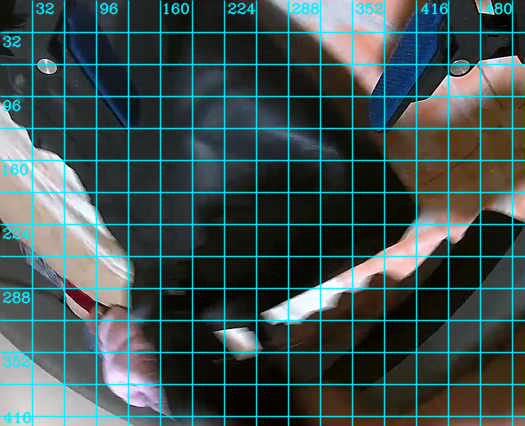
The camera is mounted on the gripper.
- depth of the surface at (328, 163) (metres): 0.142
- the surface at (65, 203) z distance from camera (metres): 0.444
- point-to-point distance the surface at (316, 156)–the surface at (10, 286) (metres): 2.091
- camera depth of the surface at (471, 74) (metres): 0.102
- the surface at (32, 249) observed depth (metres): 1.291
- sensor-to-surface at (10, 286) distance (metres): 1.338
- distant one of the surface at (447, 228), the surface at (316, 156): surface at (447, 228)
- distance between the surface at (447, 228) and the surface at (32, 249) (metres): 1.826
